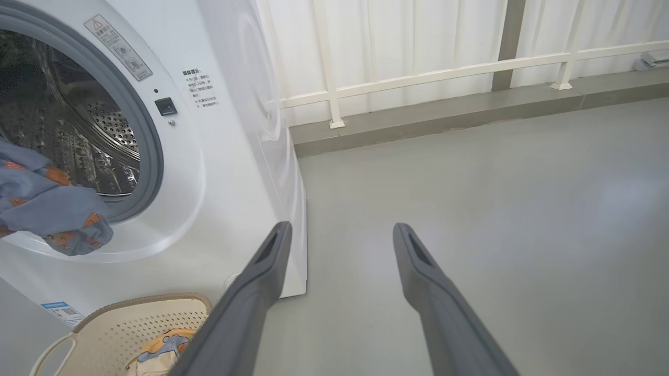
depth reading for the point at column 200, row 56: 29.5cm
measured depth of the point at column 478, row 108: 115.5cm
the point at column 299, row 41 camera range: 103.9cm
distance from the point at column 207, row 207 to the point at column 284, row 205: 13.5cm
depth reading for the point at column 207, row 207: 41.2cm
